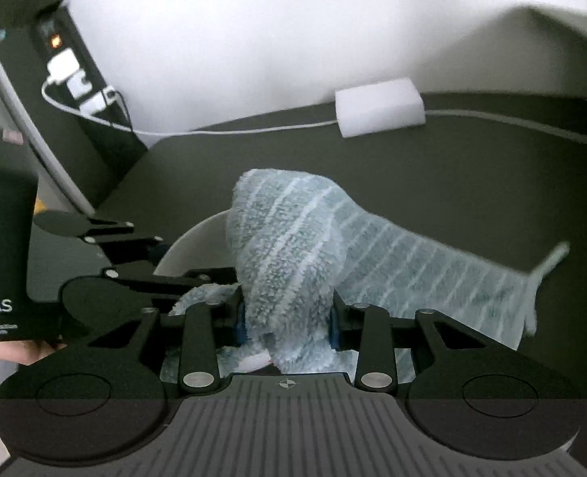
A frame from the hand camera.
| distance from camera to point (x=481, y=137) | 29.5 centimeters. |
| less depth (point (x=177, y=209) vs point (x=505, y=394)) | Point (x=505, y=394). |
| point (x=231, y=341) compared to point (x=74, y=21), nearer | Point (x=231, y=341). |
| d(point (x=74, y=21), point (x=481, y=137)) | 85.2 centimeters. |
